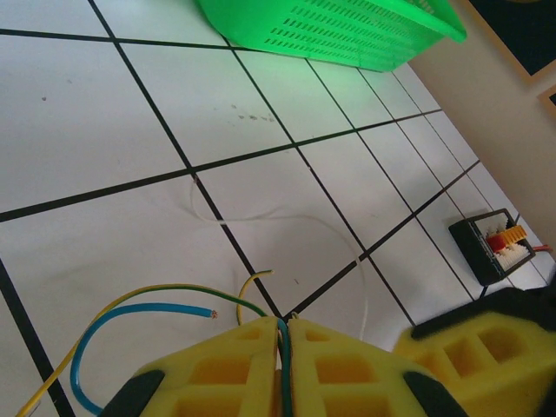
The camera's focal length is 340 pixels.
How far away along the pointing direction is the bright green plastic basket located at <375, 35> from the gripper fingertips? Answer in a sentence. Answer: The fingertips would draw level with the bright green plastic basket located at <375, 35> after a forward move of 31cm.
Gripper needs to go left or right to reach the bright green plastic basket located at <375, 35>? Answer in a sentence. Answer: Relative to the end effector, the bright green plastic basket located at <375, 35> falls on the right.
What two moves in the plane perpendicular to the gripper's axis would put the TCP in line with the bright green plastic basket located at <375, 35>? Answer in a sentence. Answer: The alignment correction needed for the bright green plastic basket located at <375, 35> in the tool frame is 10cm right and 8cm up.
